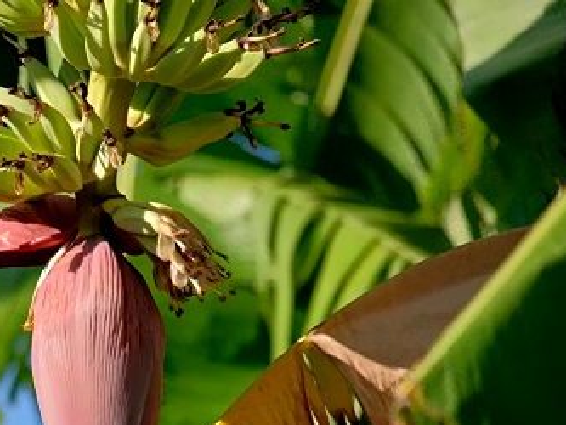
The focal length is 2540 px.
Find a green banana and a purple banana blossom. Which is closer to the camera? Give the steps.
Green banana: at (182, 136), depth: about 162.9 cm
Purple banana blossom: at (85, 361), depth: about 148.0 cm
Depths: 148.0 < 162.9
Closer: purple banana blossom
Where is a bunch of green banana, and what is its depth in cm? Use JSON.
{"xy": [16, 140], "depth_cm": 160.2}
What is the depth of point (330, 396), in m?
1.797
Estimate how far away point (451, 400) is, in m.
1.548
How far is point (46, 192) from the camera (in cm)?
159.6
